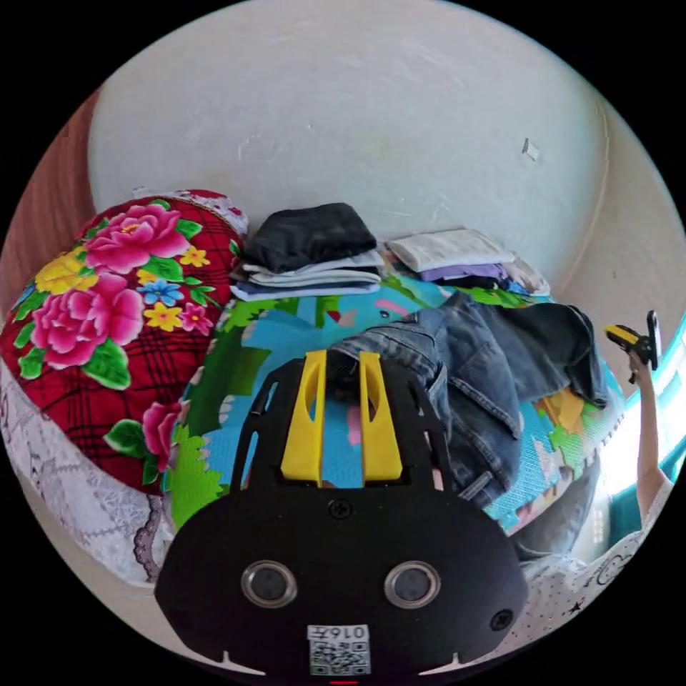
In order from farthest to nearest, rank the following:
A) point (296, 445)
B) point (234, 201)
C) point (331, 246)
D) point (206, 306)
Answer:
point (234, 201), point (331, 246), point (206, 306), point (296, 445)

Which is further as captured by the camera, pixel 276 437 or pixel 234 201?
pixel 234 201

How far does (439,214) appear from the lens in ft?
2.677

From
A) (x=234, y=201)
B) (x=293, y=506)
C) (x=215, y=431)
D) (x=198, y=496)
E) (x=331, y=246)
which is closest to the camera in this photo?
(x=293, y=506)

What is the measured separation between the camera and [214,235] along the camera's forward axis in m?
0.484

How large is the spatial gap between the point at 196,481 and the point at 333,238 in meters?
0.616

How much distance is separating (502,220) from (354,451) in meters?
1.371

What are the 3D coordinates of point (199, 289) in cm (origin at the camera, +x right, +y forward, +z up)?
(-35.8, 40.4, 15.0)

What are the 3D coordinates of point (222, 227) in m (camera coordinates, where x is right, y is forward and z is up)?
(-0.405, 0.520, 0.404)

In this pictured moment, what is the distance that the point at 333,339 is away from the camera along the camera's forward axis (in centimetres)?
47.1

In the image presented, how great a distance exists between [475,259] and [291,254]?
69.1cm

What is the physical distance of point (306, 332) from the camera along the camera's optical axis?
1.573ft

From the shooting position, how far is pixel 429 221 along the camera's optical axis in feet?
2.769

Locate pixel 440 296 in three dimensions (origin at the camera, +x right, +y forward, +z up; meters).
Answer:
(0.327, 0.640, 0.185)

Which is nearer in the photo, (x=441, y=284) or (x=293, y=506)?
(x=293, y=506)

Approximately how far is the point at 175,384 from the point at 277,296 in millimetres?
373

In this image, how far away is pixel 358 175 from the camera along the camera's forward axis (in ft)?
2.214

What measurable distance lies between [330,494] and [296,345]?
1.367 ft

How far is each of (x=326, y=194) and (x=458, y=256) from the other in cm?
61.0

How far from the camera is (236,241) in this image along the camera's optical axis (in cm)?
57.7

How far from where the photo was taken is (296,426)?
0.248 feet

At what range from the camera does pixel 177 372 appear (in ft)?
0.946

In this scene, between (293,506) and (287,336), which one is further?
(287,336)
